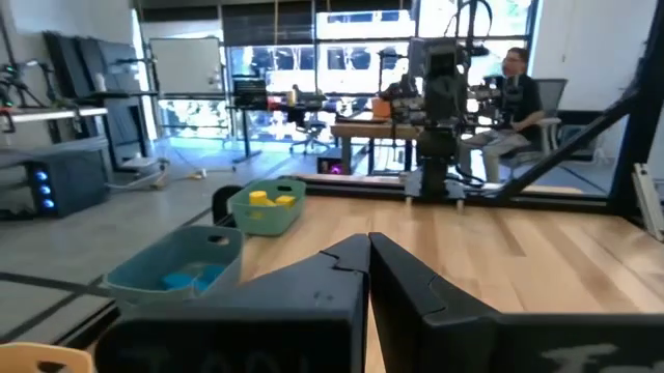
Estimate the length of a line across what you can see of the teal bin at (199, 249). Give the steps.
True span ≈ 15.7 cm
Opposite edges: (105, 279), (240, 252)
Apparent span = √((240 − 105)² + (279 − 252)²) = 138 px
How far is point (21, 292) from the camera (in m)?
1.857
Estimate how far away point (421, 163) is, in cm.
74.7
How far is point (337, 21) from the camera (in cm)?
420.3
